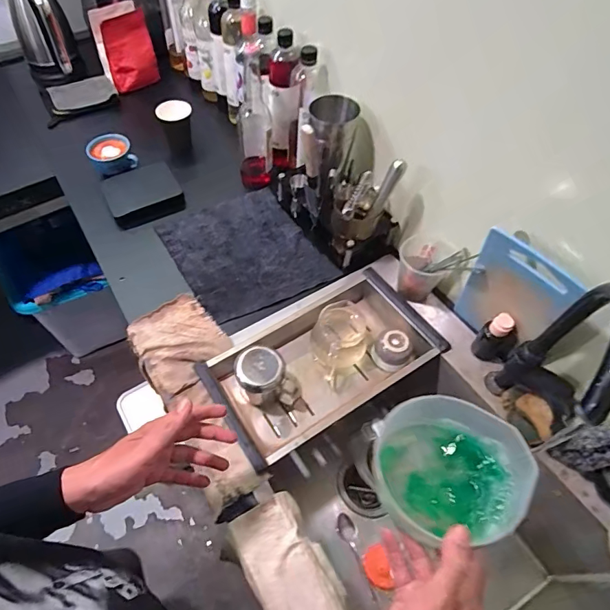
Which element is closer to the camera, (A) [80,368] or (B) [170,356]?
(B) [170,356]

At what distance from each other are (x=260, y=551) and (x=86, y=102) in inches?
46.49

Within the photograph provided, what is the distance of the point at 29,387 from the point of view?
1.60 meters

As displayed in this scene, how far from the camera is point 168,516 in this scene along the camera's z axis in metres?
1.38

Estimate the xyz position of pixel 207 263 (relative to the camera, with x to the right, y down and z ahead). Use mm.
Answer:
(-198, -84, 826)

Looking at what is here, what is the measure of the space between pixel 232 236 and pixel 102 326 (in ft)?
3.77

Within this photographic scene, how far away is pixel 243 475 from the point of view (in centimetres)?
60.5

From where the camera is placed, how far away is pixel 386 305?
0.84 m

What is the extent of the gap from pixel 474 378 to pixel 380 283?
22.6 centimetres

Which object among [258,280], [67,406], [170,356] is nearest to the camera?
[170,356]

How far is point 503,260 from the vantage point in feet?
1.96

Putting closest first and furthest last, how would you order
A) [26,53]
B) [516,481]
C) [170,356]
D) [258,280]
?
[516,481], [170,356], [258,280], [26,53]

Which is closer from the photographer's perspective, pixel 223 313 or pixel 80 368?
pixel 223 313

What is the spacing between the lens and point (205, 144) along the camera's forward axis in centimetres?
113.5

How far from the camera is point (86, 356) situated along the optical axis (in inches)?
66.06

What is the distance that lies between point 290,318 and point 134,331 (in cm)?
28.1

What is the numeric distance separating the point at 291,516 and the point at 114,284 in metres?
0.60

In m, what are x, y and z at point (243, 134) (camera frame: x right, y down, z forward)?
(-0.132, -0.353, 0.862)

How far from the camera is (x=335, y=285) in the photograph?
80.4 cm

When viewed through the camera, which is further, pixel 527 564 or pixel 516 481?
pixel 527 564

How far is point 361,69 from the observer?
92.1cm

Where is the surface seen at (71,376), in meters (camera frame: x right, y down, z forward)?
(-0.969, 0.295, 1.641)

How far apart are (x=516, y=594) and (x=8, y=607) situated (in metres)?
0.75
